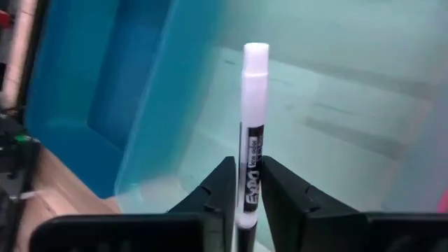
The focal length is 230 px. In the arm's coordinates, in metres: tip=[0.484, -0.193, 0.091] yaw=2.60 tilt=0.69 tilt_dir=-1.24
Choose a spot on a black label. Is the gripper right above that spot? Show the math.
Black label: at (252, 166)
Going straight down, the gripper lands at: (299, 155)
Offset right in the image ≈ 0.008 m (measured parallel to the ground, though from here the point appears left of the landing spot)
Offset up in the image ≈ 0.001 m
Image right, in the arm's axes = (cos(yaw), sin(yaw)) = (cos(2.60), sin(2.60)) = (-0.857, 0.516)
Image up, in the arm's axes = (-sin(yaw), cos(yaw)) = (-0.516, -0.857)
Move = offset right × image right + offset up × image up = 0.008 × (-0.857, 0.516) + 0.001 × (-0.516, -0.857) = (-0.007, 0.003) m
Goal = tip + move = (0.484, -0.193) + (-0.007, 0.003) = (0.477, -0.190) m
Distance to move = √((-0.007)² + 0.003²) = 0.008 m
Lined up (within 0.02 m)? 0.008 < 0.02, so yes
